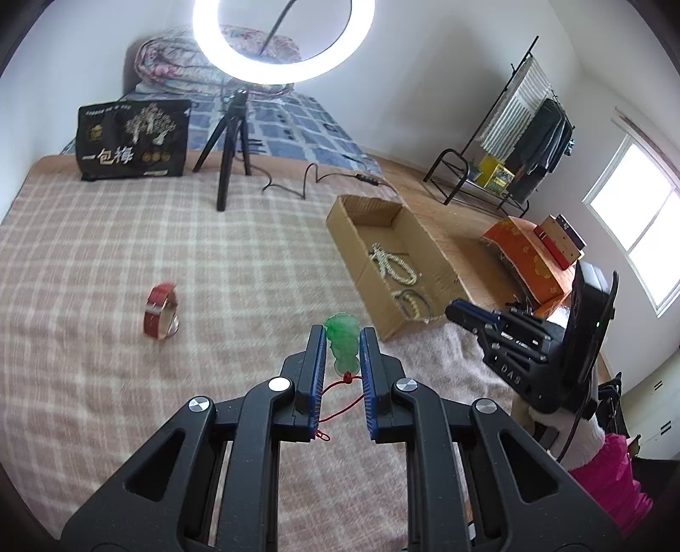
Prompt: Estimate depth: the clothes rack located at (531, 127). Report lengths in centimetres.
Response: Its depth is about 158.5 cm.

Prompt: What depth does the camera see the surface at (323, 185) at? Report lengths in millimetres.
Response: 585 mm or so.

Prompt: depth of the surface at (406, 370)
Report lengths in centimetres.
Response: Its depth is about 33.9 cm.

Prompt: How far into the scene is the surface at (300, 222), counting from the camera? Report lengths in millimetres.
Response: Approximately 463 mm.

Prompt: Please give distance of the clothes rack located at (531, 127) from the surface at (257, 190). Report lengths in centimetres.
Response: Estimated: 239.6 cm.

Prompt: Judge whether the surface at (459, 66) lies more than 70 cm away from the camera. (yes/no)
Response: yes

